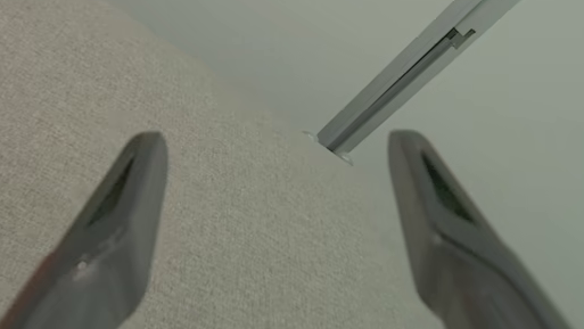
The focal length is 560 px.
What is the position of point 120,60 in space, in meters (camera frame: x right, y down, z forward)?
(-0.115, -0.069, 0.364)

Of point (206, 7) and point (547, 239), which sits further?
point (547, 239)

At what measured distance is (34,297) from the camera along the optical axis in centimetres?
7.3

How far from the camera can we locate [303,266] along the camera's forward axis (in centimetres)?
34.0

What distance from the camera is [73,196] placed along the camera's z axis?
25.6cm

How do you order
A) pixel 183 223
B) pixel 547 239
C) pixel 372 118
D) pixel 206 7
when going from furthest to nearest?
pixel 547 239 > pixel 372 118 > pixel 206 7 > pixel 183 223

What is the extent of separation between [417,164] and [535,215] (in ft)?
3.13

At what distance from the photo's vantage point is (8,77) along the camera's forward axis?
27.8 centimetres

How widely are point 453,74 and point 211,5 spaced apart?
1.187 ft

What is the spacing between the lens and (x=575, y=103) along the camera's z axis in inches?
32.71

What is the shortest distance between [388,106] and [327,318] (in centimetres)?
54.8

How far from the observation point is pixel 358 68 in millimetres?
778

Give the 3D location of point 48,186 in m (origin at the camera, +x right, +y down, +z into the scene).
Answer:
(-0.110, 0.010, 0.251)

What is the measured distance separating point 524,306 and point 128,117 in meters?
0.29

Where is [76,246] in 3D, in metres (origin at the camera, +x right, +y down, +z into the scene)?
(-0.030, 0.012, 0.080)

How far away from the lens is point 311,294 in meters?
0.33

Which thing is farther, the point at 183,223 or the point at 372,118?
the point at 372,118

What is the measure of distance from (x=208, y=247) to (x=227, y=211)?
36mm

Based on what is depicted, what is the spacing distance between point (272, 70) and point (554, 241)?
0.60 meters

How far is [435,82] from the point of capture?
0.81 meters

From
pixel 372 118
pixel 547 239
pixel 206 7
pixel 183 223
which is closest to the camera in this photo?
pixel 183 223

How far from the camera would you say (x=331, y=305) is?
13.09 inches
